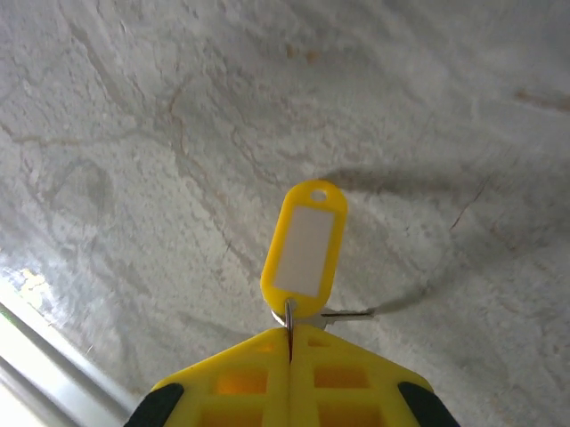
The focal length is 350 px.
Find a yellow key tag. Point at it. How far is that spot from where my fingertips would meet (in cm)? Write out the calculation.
Where the fingertips would meet: pixel (290, 345), depth ≈ 9.3 cm
Yellow key tag: pixel (299, 269), depth ≈ 10.7 cm
Ahead = object depth - fingertip depth = 10.7 - 9.3 = 1.4 cm
Right of the fingertips ≈ 0.3 cm
Down from the fingertips ≈ -1.8 cm
Total distance = √(ahead² + right² + down²) = √(1.4² + 0.3² + (-1.8)²) = 2.3 cm
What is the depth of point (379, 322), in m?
0.127
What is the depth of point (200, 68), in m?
0.131
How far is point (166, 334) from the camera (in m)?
0.155
